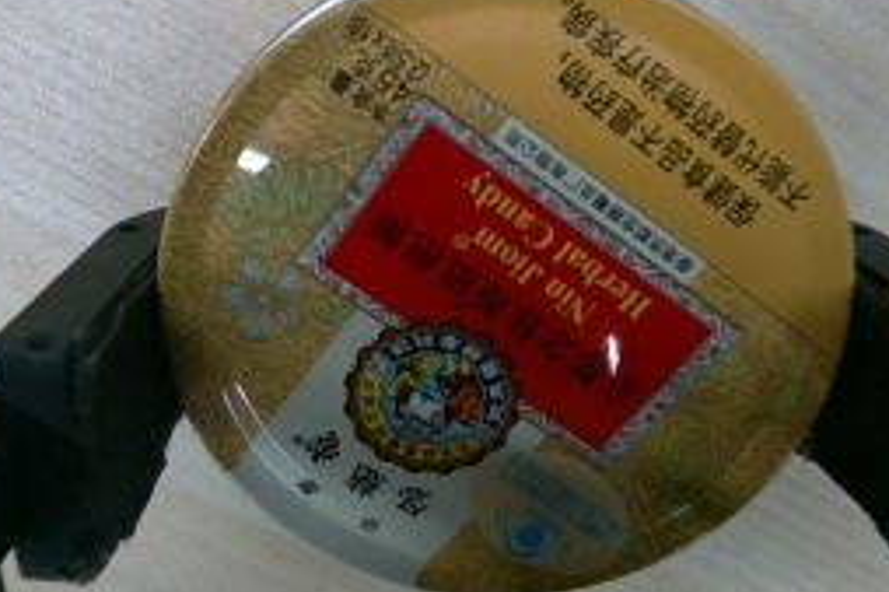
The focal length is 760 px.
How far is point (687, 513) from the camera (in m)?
0.073
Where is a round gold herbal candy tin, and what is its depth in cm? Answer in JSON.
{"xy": [509, 236], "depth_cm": 6.5}
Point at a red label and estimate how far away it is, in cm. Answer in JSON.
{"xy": [456, 250], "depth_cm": 6.5}
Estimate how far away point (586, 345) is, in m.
0.067
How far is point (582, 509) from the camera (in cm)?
7.3
